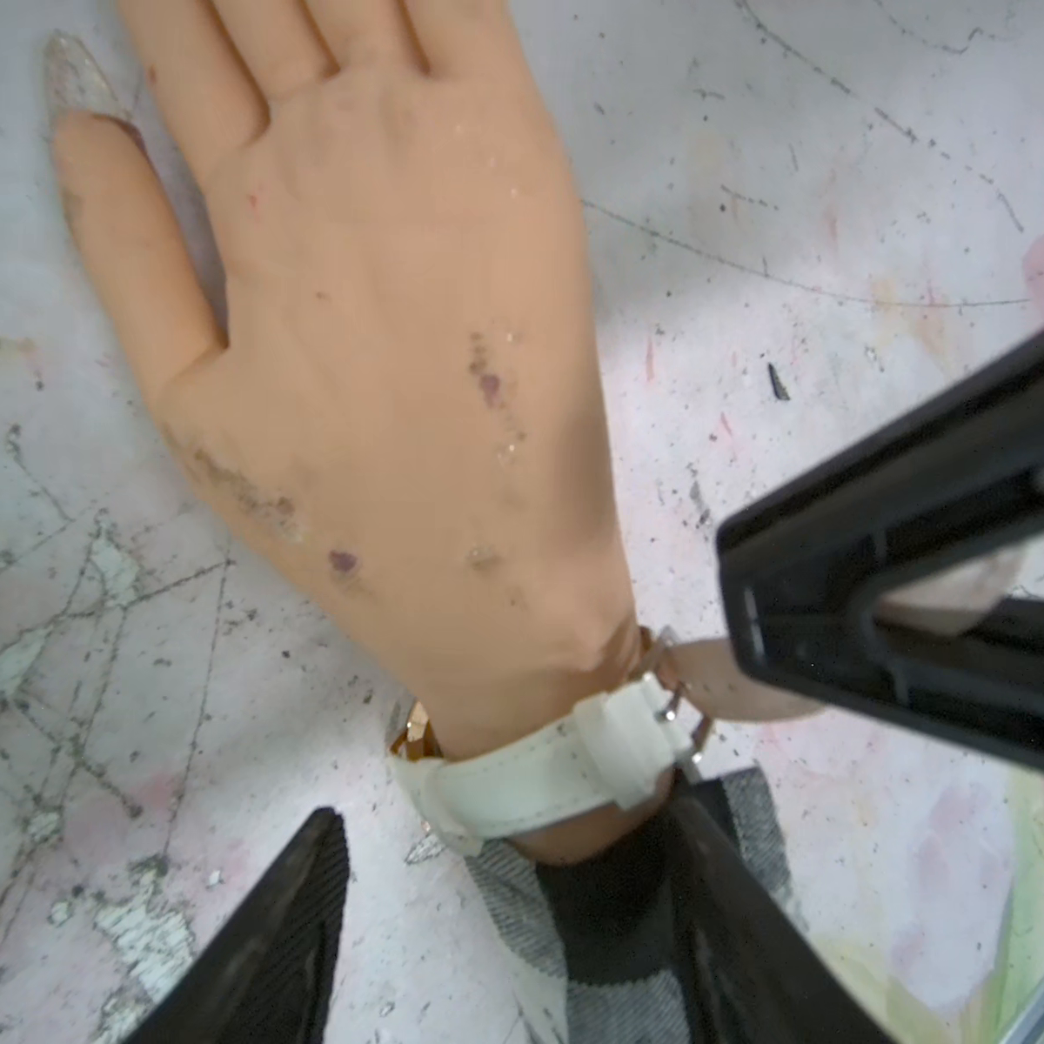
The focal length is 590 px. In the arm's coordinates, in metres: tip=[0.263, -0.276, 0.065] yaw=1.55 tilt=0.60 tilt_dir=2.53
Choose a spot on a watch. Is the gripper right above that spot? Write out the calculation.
Watch: at (551, 777)
Going straight down, the gripper lands at: (497, 825)
Gap right in the picture ≈ 0.009 m
Gap up in the picture ≈ 0.008 m
Picture right, in the arm's axes = (cos(yaw), sin(yaw)) = (cos(1.55), sin(1.55)) = (0.021, 1.000)
Picture up, in the arm's axes = (-sin(yaw), cos(yaw)) = (-1.000, 0.021)
Move = gap right × picture right + gap up × picture up = 0.009 × (0.021, 1.000) + 0.008 × (-1.000, 0.021) = (-0.008, 0.009) m
New position = tip + move = (0.263, -0.276) + (-0.008, 0.009) = (0.255, -0.267) m
Length of the move = √((-0.008)² + 0.009²) = 0.012 m
Lined up (within 0.02 m)? 0.012 < 0.02, so yes
